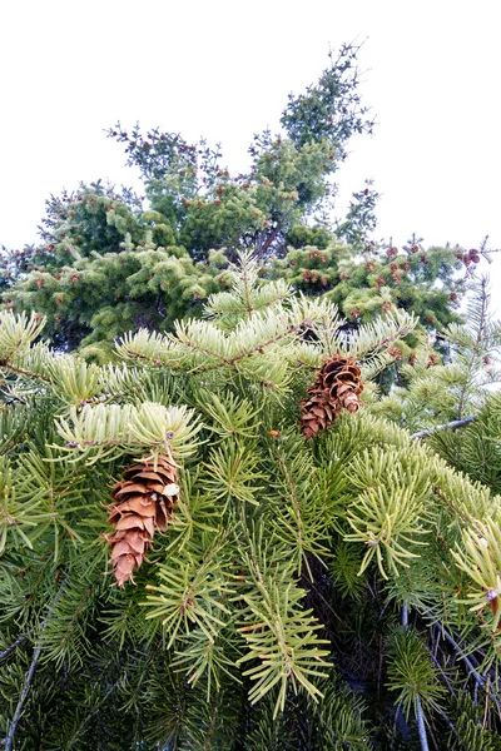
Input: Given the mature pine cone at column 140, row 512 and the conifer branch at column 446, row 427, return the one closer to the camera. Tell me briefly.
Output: The mature pine cone is the nearer one.
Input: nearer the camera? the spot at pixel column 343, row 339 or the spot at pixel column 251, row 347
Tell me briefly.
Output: Pretty sure it's the spot at pixel column 251, row 347.
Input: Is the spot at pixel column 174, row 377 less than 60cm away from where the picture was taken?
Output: yes
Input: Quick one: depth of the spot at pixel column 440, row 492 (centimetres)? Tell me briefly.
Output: Maybe 33cm.
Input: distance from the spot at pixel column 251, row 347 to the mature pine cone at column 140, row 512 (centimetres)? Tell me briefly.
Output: Looks like 14cm.
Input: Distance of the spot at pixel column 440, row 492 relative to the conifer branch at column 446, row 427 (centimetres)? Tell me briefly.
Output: Best guess: 18cm.
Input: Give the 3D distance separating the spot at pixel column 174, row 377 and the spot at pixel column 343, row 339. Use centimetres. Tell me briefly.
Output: They're about 16cm apart.
